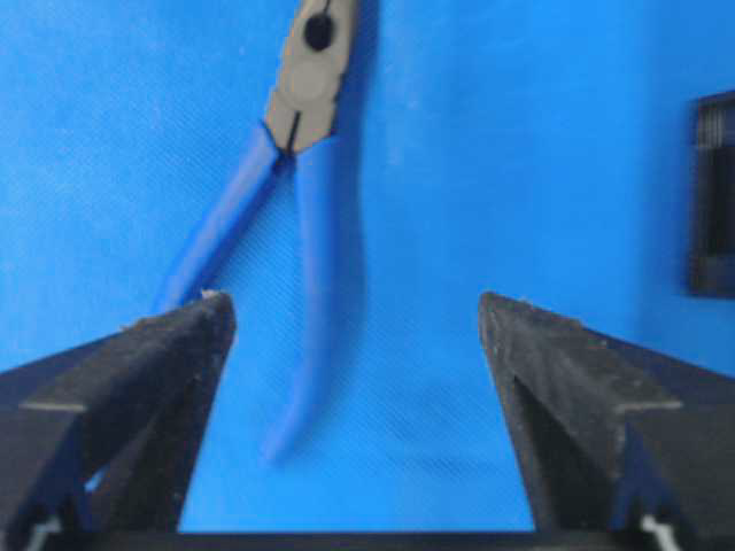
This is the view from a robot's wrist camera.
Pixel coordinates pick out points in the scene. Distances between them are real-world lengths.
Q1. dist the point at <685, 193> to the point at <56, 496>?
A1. I'd say 16.7 centimetres.

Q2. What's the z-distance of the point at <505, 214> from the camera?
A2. 19.8 centimetres.

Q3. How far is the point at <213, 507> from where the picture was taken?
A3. Approximately 21.3 centimetres.

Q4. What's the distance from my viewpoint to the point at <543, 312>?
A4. About 13.5 centimetres from the camera.

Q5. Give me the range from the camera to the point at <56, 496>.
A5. Looks like 8.4 centimetres.

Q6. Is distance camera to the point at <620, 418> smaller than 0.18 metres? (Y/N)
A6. Y

